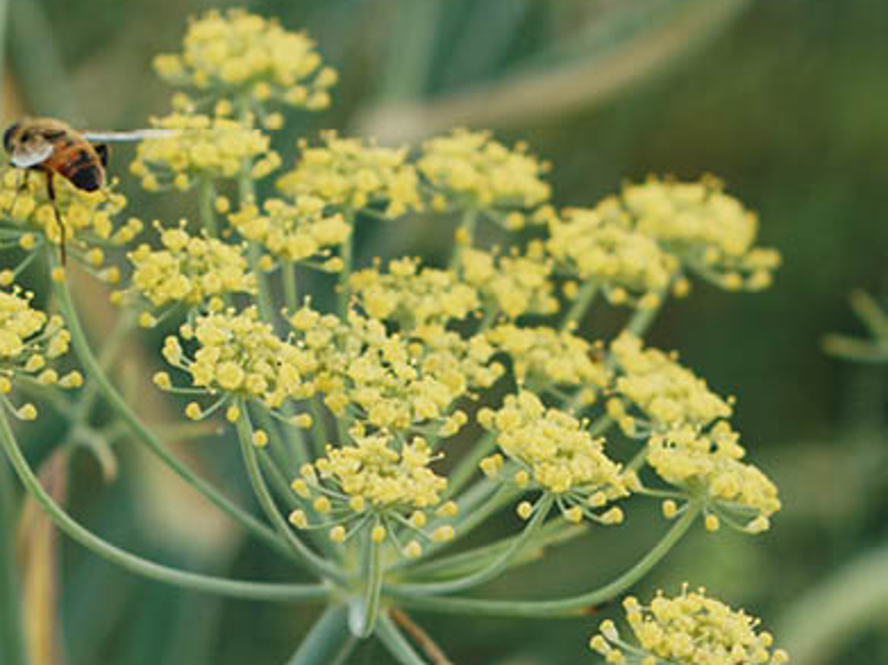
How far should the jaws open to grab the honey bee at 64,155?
1.0cm

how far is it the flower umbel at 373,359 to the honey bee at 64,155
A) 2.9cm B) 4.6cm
A)

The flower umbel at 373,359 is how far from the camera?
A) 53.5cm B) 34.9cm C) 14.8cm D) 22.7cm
D)

